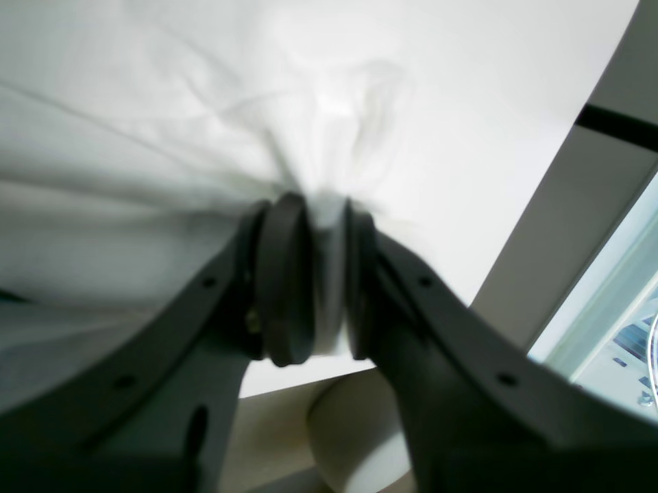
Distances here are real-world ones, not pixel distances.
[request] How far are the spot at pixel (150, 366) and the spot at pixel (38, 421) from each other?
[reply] 16 mm
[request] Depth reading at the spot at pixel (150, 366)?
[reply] 61 mm
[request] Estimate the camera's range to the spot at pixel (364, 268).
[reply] 93 mm
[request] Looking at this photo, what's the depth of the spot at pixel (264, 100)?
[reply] 110 mm
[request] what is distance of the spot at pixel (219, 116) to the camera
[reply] 108 mm
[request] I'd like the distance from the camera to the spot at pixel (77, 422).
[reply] 50 mm
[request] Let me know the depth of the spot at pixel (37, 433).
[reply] 48 mm
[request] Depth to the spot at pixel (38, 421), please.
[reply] 49 mm
